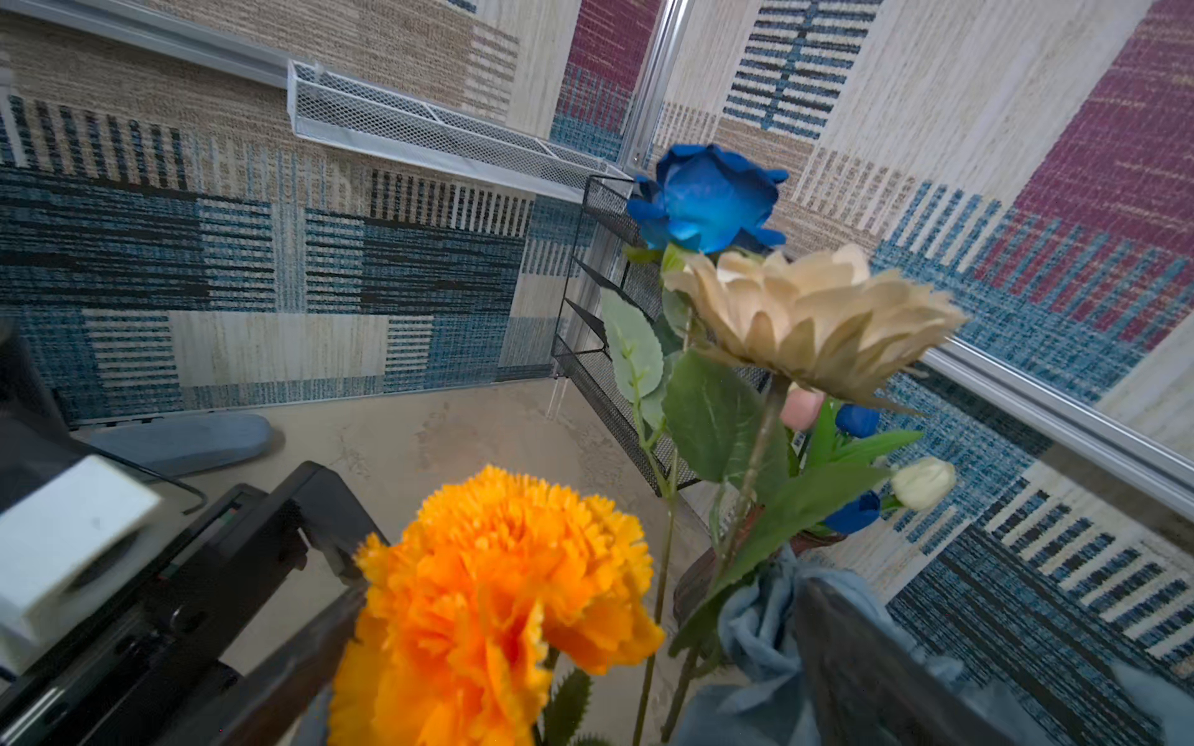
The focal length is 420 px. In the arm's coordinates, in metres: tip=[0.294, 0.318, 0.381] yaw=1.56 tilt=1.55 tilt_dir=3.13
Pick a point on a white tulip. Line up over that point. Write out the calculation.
White tulip: pixel (922, 483)
Where the gripper would land: (585, 607)
Error right in the picture ≈ 0.298 m
Error up in the picture ≈ 0.193 m
Picture right, in the arm's axes = (cos(yaw), sin(yaw)) = (cos(1.56), sin(1.56)) = (0.011, 1.000)
Picture up, in the arm's axes = (-sin(yaw), cos(yaw)) = (-1.000, 0.011)
Move = error right · picture right + error up · picture up = 0.298 · (0.011, 1.000) + 0.193 · (-1.000, 0.011) = (-0.190, 0.300) m
Goal = tip + move = (0.294, 0.318) + (-0.190, 0.300) = (0.104, 0.618) m
Length of the move = √((-0.190)² + 0.300²) = 0.355 m
Lined up before moving (within 0.02 m)? 0.355 ≥ 0.02, so no
